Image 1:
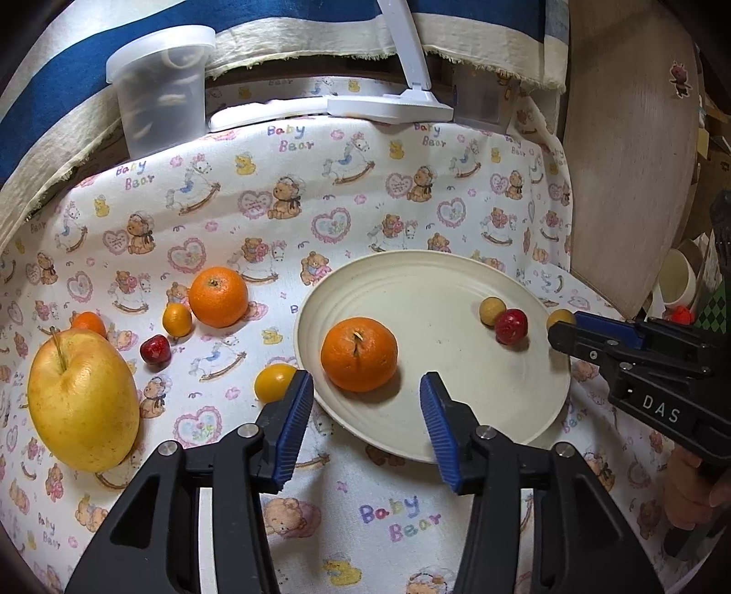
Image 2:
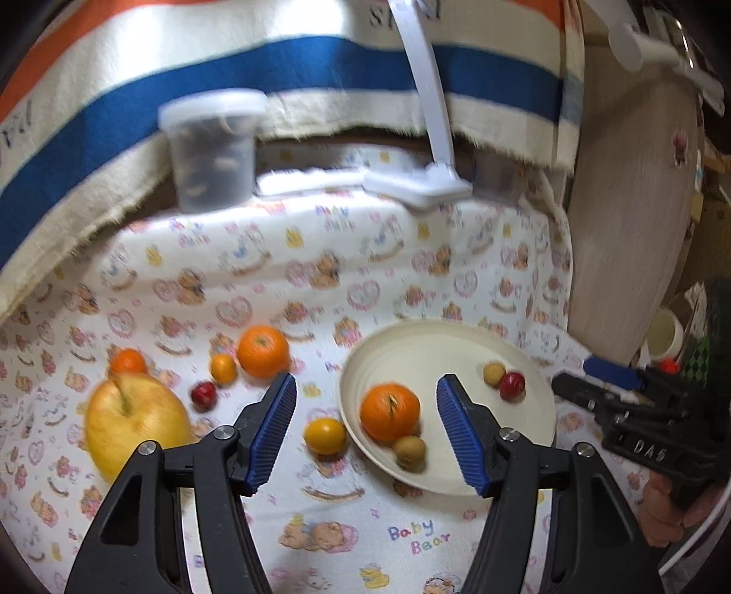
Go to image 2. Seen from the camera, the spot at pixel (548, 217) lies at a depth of 35 centimetres.
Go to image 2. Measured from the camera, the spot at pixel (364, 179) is 28 centimetres away.
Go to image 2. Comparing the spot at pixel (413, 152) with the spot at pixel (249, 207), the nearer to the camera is the spot at pixel (249, 207).
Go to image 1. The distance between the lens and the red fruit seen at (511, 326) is 19 centimetres.
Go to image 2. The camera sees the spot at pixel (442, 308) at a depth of 33 centimetres.
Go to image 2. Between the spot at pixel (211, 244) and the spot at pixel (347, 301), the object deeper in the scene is the spot at pixel (347, 301).
